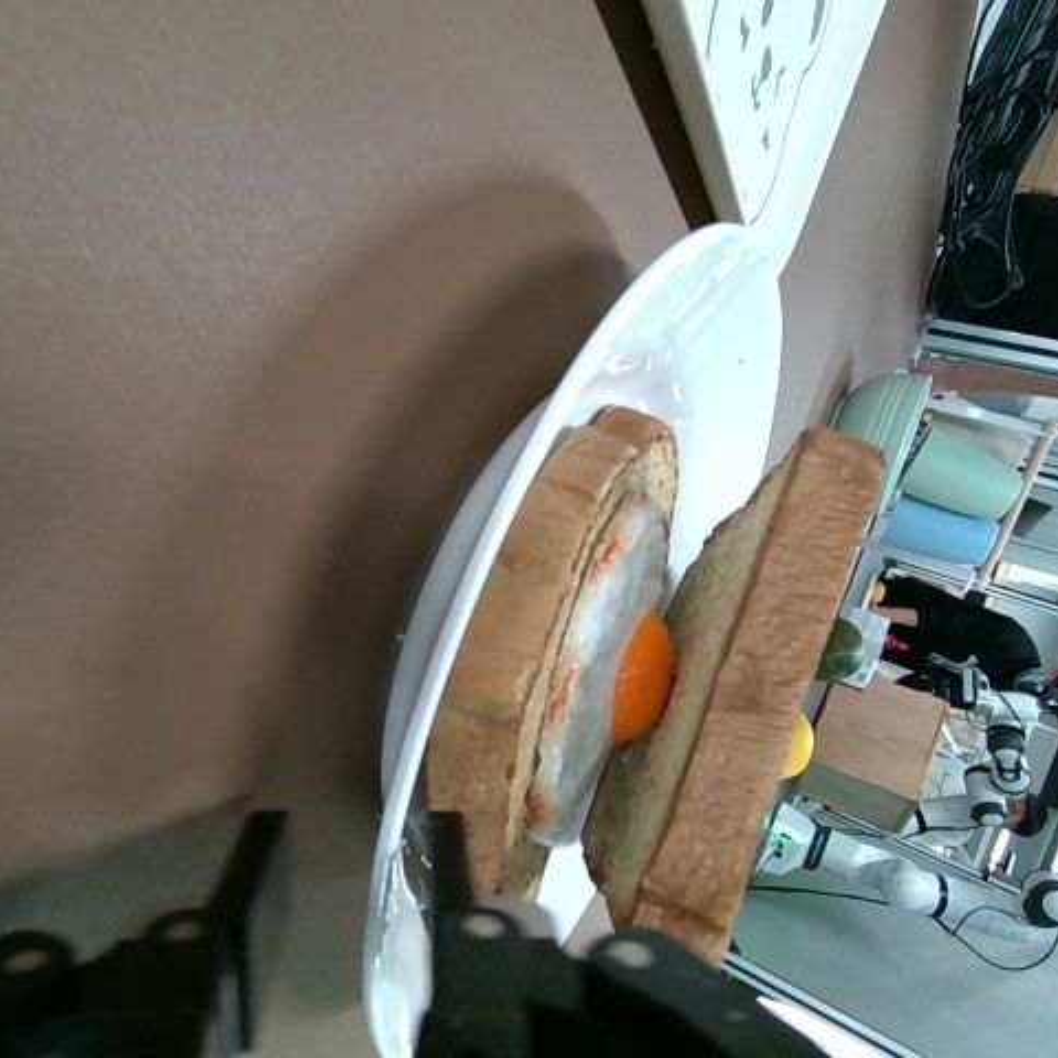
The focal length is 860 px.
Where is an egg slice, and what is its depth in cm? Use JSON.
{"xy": [616, 618], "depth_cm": 19.0}
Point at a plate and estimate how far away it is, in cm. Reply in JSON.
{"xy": [684, 351], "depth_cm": 23.0}
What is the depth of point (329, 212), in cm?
12.8
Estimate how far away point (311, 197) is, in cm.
12.4
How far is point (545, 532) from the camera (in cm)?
16.8
